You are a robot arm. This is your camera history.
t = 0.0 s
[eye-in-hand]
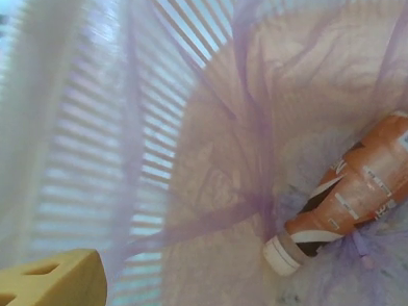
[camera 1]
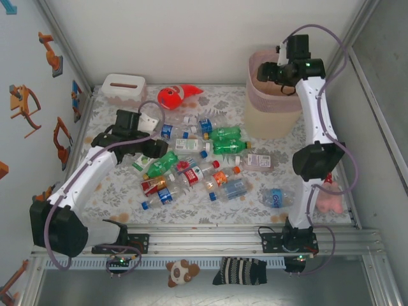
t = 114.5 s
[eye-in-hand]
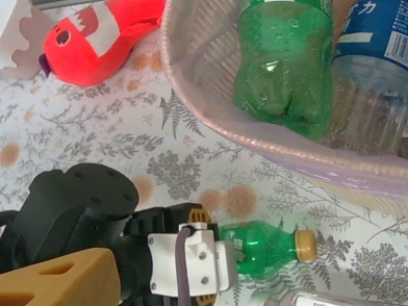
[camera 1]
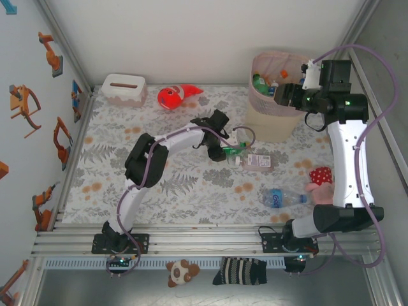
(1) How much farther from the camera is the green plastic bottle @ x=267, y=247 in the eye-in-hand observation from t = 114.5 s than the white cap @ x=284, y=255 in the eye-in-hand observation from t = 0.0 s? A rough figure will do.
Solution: 3 inches
